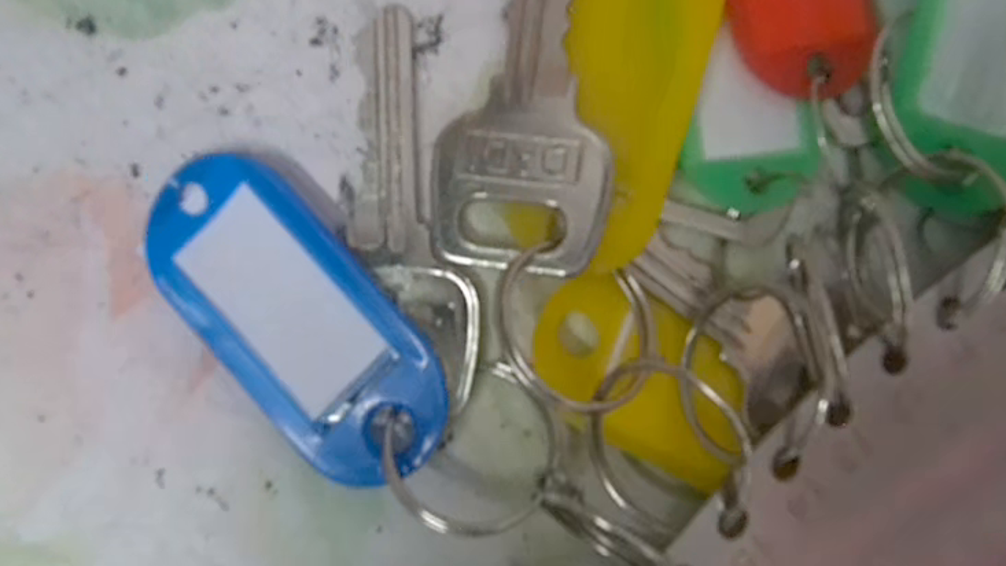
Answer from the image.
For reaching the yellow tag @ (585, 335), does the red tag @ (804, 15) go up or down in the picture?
Down
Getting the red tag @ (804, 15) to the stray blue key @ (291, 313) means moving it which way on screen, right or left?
Left
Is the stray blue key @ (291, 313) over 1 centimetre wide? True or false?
True
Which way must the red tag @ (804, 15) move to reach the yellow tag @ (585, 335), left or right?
Left
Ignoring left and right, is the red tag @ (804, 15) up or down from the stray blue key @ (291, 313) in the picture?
Up
